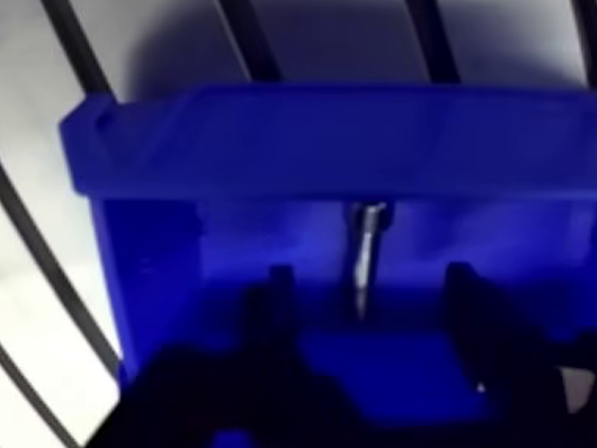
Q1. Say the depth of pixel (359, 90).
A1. Around 16.7 centimetres

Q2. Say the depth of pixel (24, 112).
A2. Around 17.9 centimetres

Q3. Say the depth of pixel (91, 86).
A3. Around 17.9 centimetres

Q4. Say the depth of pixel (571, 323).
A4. Around 19.8 centimetres

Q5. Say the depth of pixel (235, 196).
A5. Around 11.2 centimetres

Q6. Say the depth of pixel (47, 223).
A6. Around 19.8 centimetres

